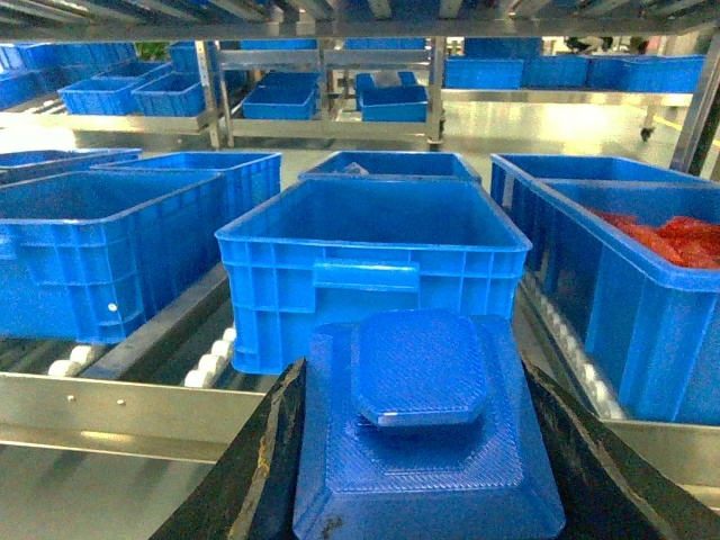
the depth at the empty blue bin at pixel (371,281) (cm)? 44.4 centimetres
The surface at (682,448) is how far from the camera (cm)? 42.1 centimetres
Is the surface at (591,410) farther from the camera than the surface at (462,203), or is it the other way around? the surface at (462,203)
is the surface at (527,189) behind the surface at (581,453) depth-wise yep
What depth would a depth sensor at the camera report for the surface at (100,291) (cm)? 55.6 centimetres
